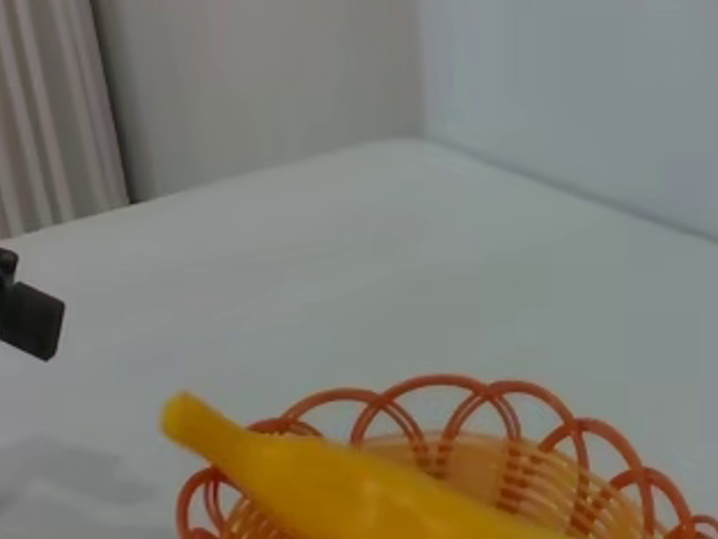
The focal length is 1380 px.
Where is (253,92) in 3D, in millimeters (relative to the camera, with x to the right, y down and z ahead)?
(-89, -149, 1181)

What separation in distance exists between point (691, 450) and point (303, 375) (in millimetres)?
161

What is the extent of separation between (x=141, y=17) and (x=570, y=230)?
2.826 feet

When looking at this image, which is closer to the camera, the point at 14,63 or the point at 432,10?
the point at 432,10

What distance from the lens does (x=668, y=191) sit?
2.159 feet

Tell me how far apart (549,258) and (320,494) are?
0.31 m

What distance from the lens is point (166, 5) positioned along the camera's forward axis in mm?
1351

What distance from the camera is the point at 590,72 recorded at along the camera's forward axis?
689mm

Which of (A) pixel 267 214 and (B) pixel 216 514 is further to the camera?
(A) pixel 267 214

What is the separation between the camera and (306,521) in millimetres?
355

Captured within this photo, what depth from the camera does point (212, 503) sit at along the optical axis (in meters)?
0.39

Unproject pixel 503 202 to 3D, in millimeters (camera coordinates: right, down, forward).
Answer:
(75, -35, 725)

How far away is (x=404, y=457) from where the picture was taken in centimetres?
40.8

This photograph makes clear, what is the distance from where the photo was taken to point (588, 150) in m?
0.71

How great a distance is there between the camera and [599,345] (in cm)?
54.7

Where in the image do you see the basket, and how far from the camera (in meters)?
(609, 508), 0.371 meters

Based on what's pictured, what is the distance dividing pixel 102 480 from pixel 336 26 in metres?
0.56
